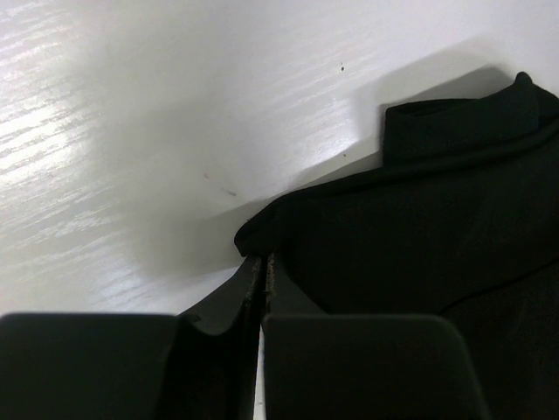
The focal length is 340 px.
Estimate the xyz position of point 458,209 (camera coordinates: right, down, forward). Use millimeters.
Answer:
(88, -2, 167)

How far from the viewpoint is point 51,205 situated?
0.378 ft

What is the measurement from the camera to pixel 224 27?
11.2 centimetres

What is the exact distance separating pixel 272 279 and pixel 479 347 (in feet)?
0.543

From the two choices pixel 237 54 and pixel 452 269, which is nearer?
pixel 237 54

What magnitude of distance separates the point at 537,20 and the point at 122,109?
0.180m

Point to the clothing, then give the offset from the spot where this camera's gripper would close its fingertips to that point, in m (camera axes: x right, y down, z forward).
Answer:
(419, 237), offset (0.075, -0.005, 0.019)

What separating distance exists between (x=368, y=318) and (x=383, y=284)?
149 millimetres

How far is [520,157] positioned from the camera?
0.543ft

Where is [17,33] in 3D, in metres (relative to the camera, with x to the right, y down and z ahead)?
(-0.074, -0.050, 0.096)

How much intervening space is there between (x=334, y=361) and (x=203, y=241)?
115 mm

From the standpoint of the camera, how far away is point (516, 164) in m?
0.165

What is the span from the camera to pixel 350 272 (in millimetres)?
166

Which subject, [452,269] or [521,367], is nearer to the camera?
[452,269]

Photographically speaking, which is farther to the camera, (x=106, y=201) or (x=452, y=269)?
(x=452, y=269)

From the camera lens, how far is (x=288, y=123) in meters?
0.132

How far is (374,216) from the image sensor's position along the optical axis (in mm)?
158

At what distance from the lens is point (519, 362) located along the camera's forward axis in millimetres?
205
